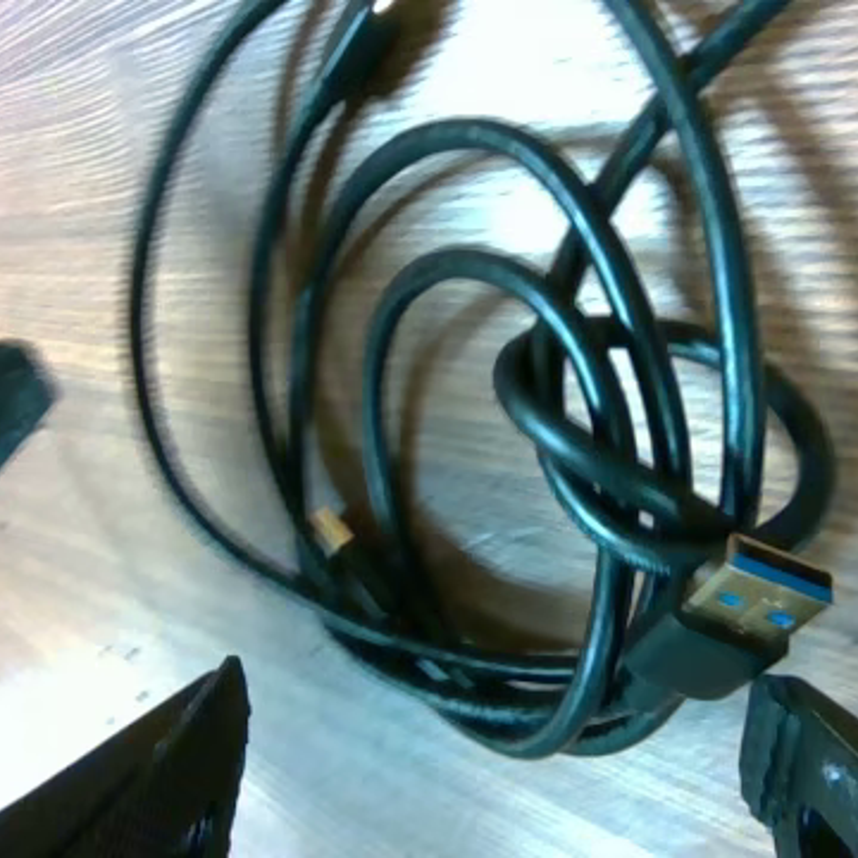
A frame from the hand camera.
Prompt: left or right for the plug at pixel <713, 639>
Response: right

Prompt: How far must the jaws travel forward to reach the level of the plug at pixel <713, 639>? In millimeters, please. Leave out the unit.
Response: 6

